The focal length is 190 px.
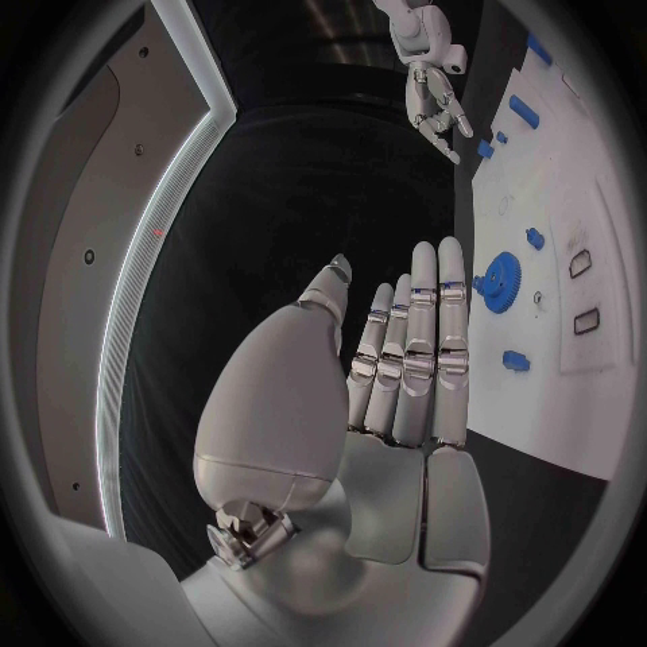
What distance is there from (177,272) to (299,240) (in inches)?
29.59

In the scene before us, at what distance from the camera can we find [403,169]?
72.4cm

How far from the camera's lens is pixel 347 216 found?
713 millimetres

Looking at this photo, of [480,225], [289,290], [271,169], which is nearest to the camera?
[480,225]

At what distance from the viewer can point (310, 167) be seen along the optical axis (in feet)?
2.64

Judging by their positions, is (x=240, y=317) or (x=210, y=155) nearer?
(x=240, y=317)

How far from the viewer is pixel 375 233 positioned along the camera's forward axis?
0.68 meters

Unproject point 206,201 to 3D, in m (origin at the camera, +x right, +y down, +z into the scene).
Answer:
(-0.749, -0.618, 0.901)

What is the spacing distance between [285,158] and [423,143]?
0.79 metres

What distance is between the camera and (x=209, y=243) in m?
0.81

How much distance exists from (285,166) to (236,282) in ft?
1.89

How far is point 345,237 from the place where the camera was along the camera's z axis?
69.4cm

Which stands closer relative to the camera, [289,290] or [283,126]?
[289,290]

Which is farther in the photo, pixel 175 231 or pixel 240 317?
pixel 175 231

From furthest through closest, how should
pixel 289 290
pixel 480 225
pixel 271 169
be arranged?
pixel 271 169
pixel 289 290
pixel 480 225

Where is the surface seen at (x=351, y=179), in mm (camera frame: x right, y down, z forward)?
(114, -543, 752)

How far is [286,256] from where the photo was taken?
71.5 cm

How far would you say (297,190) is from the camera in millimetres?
784

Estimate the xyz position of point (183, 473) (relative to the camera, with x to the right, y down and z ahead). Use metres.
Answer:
(-0.642, 0.537, 0.565)

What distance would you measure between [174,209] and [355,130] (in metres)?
1.28

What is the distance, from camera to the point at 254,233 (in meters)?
0.77

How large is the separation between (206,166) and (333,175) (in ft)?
3.43

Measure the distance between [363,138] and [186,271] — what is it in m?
1.14
